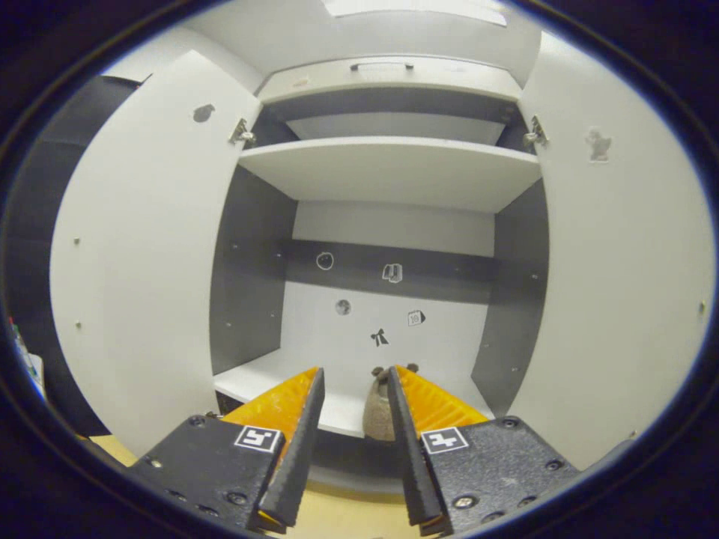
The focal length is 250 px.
Q1. Estimate the camera's range to the brown plush toy at <379, 408>. Measure in cm. A rough figure will do. Answer in a sentence.
A1. It's 24 centimeters away.

Q2. Estimate the camera's range to the spot at pixel <446, 271>. Measure in cm. A rough figure will do. Answer in a sentence.
A2. It's 50 centimeters away.

Q3. Estimate the camera's range to the spot at pixel <151, 258>. Measure in cm. A rough figure will do. Answer in a sentence.
A3. It's 21 centimeters away.

Q4. Estimate the camera's range to the spot at pixel <348, 354>. Measure in cm. A rough figure will do. Answer in a sentence.
A4. It's 53 centimeters away.

Q5. Estimate the camera's range to the spot at pixel <171, 285>. Measure in cm. A rough figure will do. Answer in a sentence.
A5. It's 24 centimeters away.

Q6. Estimate the camera's range to the spot at pixel <195, 258>. Measure in cm. A rough figure will do. Answer in a sentence.
A6. It's 29 centimeters away.

Q7. 41 centimeters: is the spot at pixel <538, 324> farther than that from the camera?
A7. no

